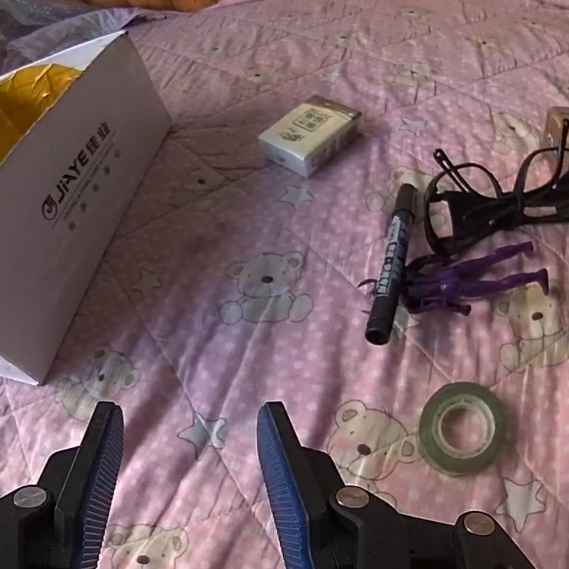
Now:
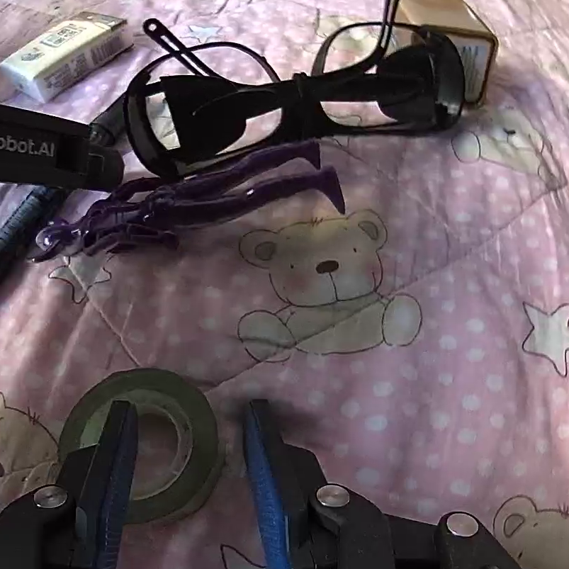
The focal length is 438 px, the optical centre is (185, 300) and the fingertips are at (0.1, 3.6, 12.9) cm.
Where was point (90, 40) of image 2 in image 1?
[339, 128]
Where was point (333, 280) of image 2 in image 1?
[541, 323]
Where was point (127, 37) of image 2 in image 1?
[361, 126]
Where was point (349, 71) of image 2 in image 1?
[542, 189]
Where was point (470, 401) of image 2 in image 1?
out of view
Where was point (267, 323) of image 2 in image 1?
[512, 350]
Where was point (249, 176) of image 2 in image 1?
[494, 261]
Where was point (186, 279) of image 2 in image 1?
[466, 325]
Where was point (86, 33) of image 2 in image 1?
[332, 121]
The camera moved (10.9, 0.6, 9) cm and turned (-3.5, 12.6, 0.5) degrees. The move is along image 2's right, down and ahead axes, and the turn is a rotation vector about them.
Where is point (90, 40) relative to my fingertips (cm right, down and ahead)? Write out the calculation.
Same point in image 1: (339, 128)
Lens distortion: too large to triangulate
Depth by eye ~ 23.1 cm
Right of the camera ~ -5.9 cm
Down from the camera ~ -16.1 cm
From the fingertips = (right, down, depth) - fingertips = (-5.9, -16.1, 23.1) - (0.1, 3.6, 12.9) = (-6.0, -19.7, 10.2) cm
If I closed now, would that point be between the fingertips? no
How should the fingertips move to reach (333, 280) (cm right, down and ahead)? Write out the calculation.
Same point in image 1: (541, 323)
Lens distortion: too large to triangulate
Depth by eye ~ 14.0 cm
Right of the camera ~ 4.9 cm
Down from the camera ~ -0.7 cm
From the fingertips = (right, down, depth) - fingertips = (4.9, -0.7, 14.0) - (0.1, 3.6, 12.9) = (4.8, -4.3, 1.1) cm
If I closed now, would that point be between the fingertips? no
